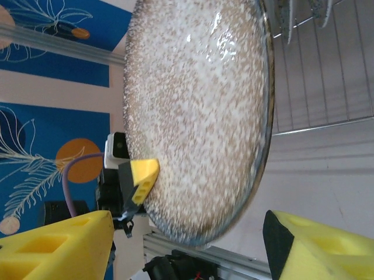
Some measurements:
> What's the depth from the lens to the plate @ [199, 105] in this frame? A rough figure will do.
Around 20 centimeters
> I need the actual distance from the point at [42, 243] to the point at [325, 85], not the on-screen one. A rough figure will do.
Around 44 centimeters
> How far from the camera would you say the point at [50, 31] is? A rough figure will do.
Around 78 centimeters
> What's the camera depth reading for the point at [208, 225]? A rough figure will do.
Around 19 centimeters
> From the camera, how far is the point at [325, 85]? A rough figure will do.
Around 39 centimeters
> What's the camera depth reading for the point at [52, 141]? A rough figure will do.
Around 78 centimeters
